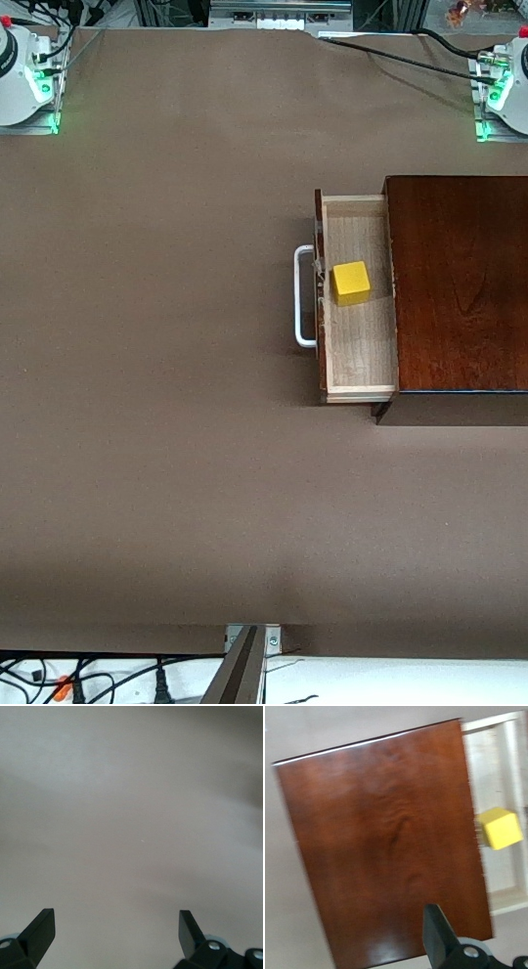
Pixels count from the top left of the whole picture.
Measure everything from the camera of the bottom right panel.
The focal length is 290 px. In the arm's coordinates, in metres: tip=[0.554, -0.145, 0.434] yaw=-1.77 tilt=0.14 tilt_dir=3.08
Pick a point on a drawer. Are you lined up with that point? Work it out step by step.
Drawer: pixel (503, 755)
Spot straight below the gripper: (347, 810)
Gap right in the picture ≈ 0.256 m
Gap up in the picture ≈ 0.062 m
Picture right, in the arm's axes = (cos(yaw), sin(yaw)) = (cos(-1.77), sin(-1.77)) = (-0.198, -0.980)
Picture up, in the arm's axes = (-sin(yaw), cos(yaw)) = (0.980, -0.198)
Move = gap right × picture right + gap up × picture up = 0.256 × (-0.198, -0.980) + 0.062 × (0.980, -0.198) = (0.010, -0.263) m
New position = tip + move = (0.554, -0.145) + (0.010, -0.263) = (0.564, -0.408) m
Distance to move = √(0.010² + (-0.263)²) = 0.263 m
Lined up (within 0.02 m)? 0.263 ≥ 0.02, so no
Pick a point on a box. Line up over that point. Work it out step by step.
Box: pixel (385, 844)
Spot straight below the gripper: (347, 810)
Gap right in the picture ≈ 0.052 m
Gap up in the picture ≈ -0.052 m
Picture right, in the arm's axes = (cos(yaw), sin(yaw)) = (cos(-1.77), sin(-1.77)) = (-0.198, -0.980)
Picture up, in the arm's axes = (-sin(yaw), cos(yaw)) = (0.980, -0.198)
Move = gap right × picture right + gap up × picture up = 0.052 × (-0.198, -0.980) + (-0.052) × (0.980, -0.198) = (-0.061, -0.041) m
New position = tip + move = (0.554, -0.145) + (-0.061, -0.041) = (0.493, -0.186) m
Distance to move = √((-0.061)² + (-0.041)²) = 0.073 m
Lined up before moving (within 0.02 m)? 0.073 ≥ 0.02, so no
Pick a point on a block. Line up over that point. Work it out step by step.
Block: pixel (500, 827)
Spot straight below the gripper: (347, 810)
Gap right in the picture ≈ 0.244 m
Gap up in the picture ≈ -0.051 m
Picture right, in the arm's axes = (cos(yaw), sin(yaw)) = (cos(-1.77), sin(-1.77)) = (-0.198, -0.980)
Picture up, in the arm's axes = (-sin(yaw), cos(yaw)) = (0.980, -0.198)
Move = gap right × picture right + gap up × picture up = 0.244 × (-0.198, -0.980) + (-0.051) × (0.980, -0.198) = (-0.098, -0.229) m
New position = tip + move = (0.554, -0.145) + (-0.098, -0.229) = (0.456, -0.374) m
Distance to move = √((-0.098)² + (-0.229)²) = 0.249 m
Lined up before moving (within 0.02 m)? 0.249 ≥ 0.02, so no
